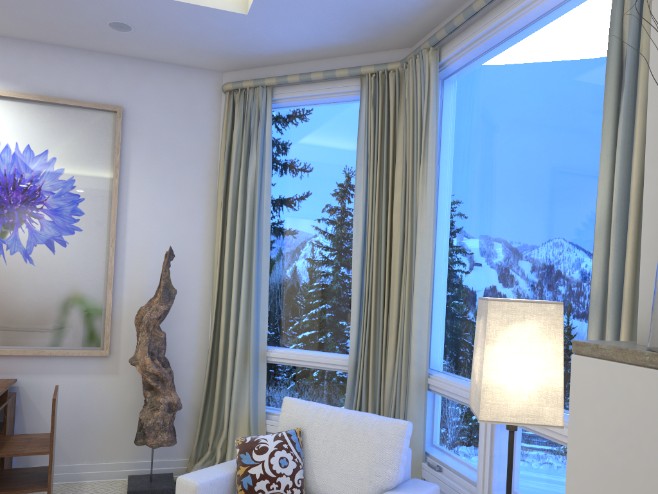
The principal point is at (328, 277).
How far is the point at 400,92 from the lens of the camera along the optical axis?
2.96 metres

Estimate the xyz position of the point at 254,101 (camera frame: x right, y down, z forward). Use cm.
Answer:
(-44, -104, 337)

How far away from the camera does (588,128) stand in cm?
189

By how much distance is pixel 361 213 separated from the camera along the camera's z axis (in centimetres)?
308

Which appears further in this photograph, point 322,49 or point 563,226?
point 322,49

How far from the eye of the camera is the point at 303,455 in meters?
2.34

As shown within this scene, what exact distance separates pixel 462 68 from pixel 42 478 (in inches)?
112

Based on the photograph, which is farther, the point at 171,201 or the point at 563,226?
the point at 171,201

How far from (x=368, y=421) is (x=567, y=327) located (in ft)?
2.71

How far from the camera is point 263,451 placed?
7.48 ft

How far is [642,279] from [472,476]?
146 centimetres

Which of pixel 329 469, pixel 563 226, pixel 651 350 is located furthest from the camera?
pixel 329 469

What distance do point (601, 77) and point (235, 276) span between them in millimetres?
2176

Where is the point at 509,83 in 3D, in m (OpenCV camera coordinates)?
(0.74, -0.79, 2.32)

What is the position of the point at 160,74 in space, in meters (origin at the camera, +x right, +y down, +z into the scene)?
(-1.02, -1.22, 3.43)

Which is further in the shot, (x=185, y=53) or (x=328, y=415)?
(x=185, y=53)

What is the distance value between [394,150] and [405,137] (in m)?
0.14

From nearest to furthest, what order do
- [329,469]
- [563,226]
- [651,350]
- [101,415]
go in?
[651,350] → [563,226] → [329,469] → [101,415]

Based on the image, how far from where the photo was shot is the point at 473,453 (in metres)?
2.33

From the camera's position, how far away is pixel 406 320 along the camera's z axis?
111 inches

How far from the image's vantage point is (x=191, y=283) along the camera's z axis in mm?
3495

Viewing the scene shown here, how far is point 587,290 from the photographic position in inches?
73.3

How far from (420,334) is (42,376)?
7.08 ft
